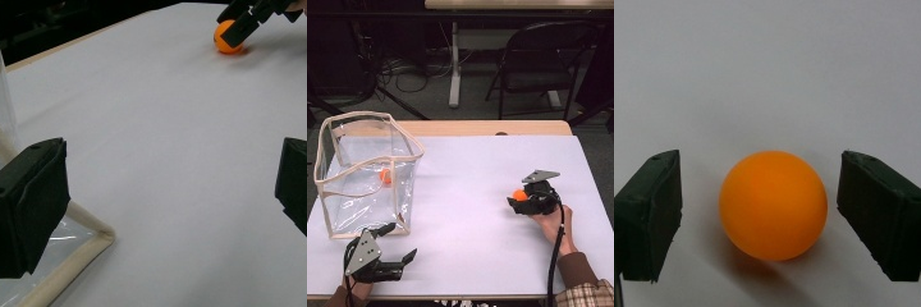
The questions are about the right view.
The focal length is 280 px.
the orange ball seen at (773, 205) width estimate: 37 millimetres
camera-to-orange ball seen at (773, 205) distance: 87 millimetres
